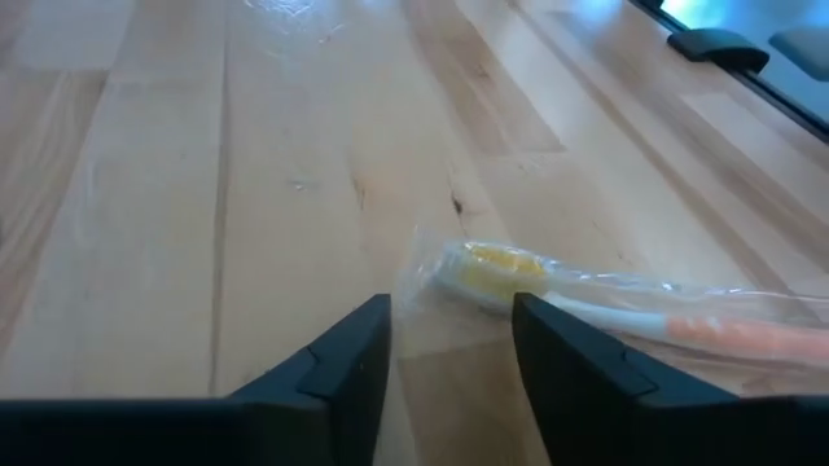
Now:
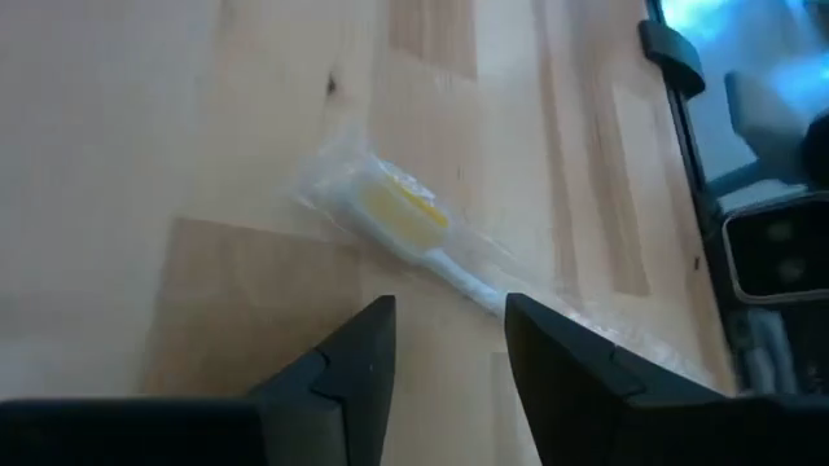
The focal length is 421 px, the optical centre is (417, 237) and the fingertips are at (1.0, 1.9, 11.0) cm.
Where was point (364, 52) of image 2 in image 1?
[467, 170]
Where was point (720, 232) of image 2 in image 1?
out of view
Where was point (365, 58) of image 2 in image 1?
[471, 174]
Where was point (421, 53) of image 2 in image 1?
[509, 150]
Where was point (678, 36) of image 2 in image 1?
[707, 31]
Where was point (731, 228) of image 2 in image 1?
out of view
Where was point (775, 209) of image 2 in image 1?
out of view
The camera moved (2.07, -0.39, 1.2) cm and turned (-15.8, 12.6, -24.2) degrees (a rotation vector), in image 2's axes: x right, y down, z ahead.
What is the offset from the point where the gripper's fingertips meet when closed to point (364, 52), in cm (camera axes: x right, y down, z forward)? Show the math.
In image 1: (467, 170)
Lens distortion: small
Corrected for the turn = (467, 170) rotated by (15.8, -12.6, 24.2) degrees = (427, 56)
Shift in x = 427 - 364 = 63 px
Pixels from centre = 427 - 417 = 10 px
Depth = (focal length * move right - pixels from centre * move ahead) / shift = (421 * 2.07 - 10 * 1.2) / 63 = (871.47 - 12) / 63 = 859.47 / 63 = 13.6 cm
Right of the camera = (x - centre x) * depth / focal length = (364 - 417) * 13.6 / 421 = -1.7 cm
Down from the camera = (y - centre y) * depth / focal length = (52 - 237) * 13.6 / 421 = -6.0 cm
From the fingertips = (right, down, depth) - fingertips = (-1.7, -6.0, 13.6) - (1.0, 1.9, 11.0) = (-2.7, -7.9, 2.6) cm
Between the fingers? no
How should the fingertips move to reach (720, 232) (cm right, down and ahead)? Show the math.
In image 1: out of view, so can't triangulate
Estimated depth: about 20.4 cm
Right of the camera: about 14.9 cm
Down from the camera: about -0.2 cm
From the fingertips = (right, down, depth) - fingertips = (14.9, -0.2, 20.4) - (1.0, 1.9, 11.0) = (13.9, -2.1, 9.4) cm
Between the fingers? no
